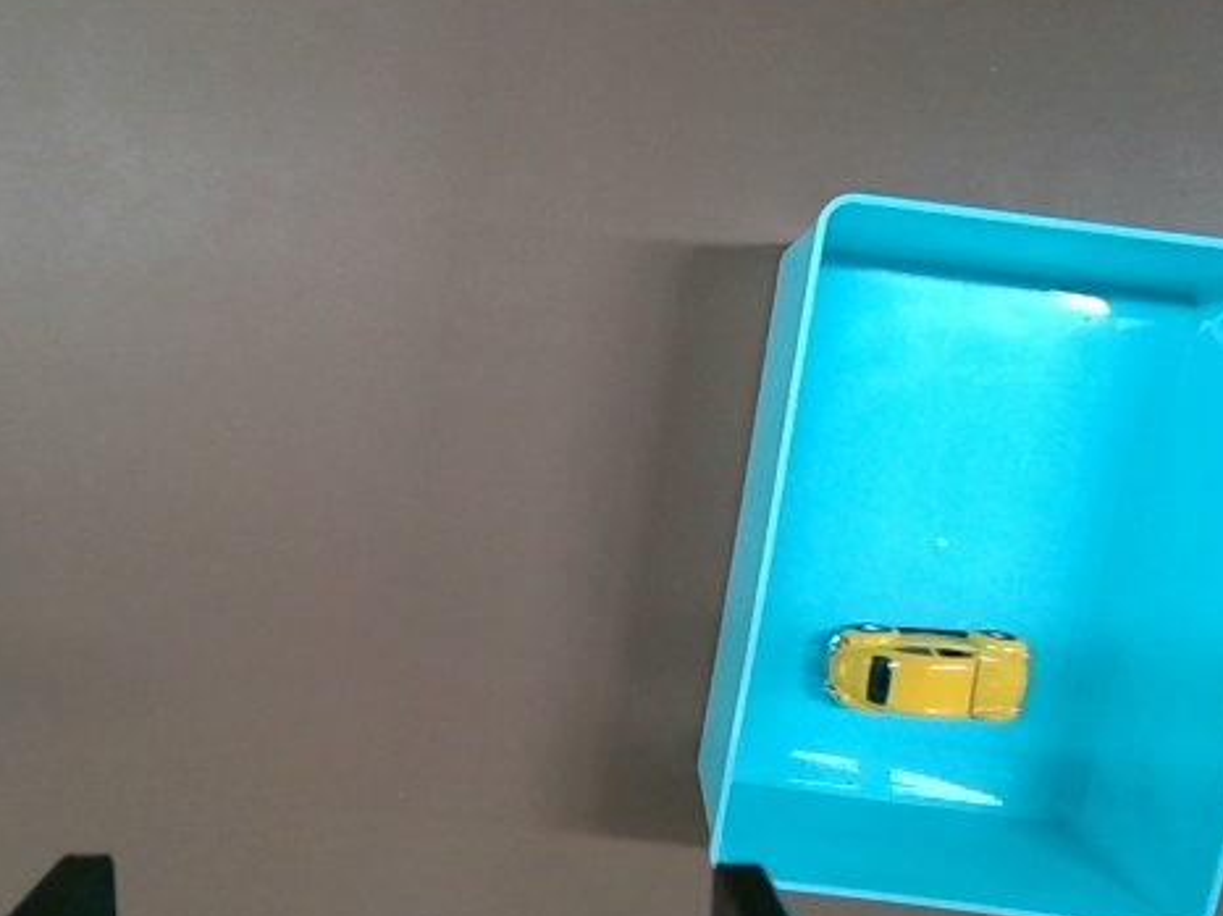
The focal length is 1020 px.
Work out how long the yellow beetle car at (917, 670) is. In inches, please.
Somewhere around 4.0 inches.

